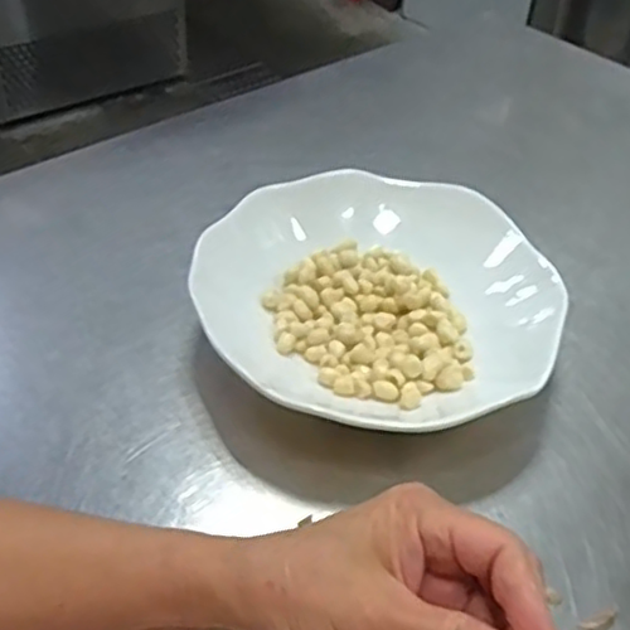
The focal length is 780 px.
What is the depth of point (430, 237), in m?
0.48
